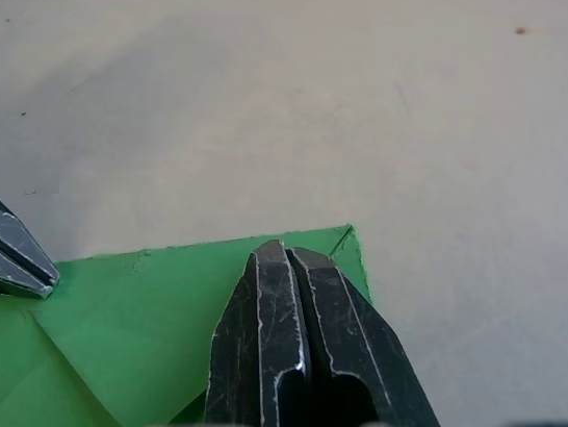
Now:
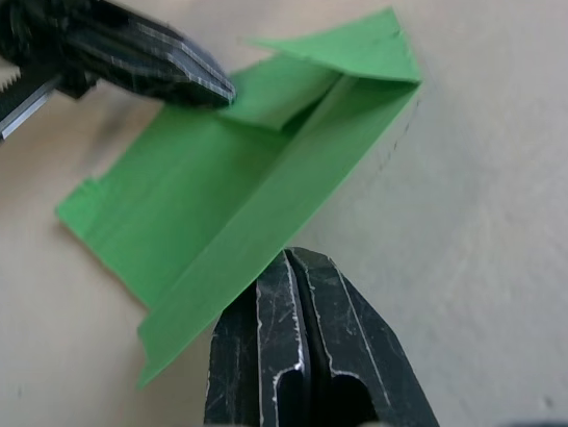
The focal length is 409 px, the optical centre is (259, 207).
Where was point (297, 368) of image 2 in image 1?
on the gripper
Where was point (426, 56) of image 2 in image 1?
hidden
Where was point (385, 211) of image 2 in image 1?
out of view
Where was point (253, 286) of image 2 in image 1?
on the gripper
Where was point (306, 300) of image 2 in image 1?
on the gripper
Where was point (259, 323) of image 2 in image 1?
on the gripper
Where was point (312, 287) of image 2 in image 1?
on the gripper
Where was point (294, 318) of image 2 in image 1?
on the gripper
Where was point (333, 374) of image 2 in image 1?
on the gripper
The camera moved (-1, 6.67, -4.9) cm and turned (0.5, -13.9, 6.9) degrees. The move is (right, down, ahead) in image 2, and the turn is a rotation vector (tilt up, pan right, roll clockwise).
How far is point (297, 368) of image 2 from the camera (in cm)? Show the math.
Match in image 1: it moves with the camera, so can't triangulate
Depth: about 5.8 cm
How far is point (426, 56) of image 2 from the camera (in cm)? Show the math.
Match in image 1: hidden, so can't triangulate
Depth: about 12.2 cm
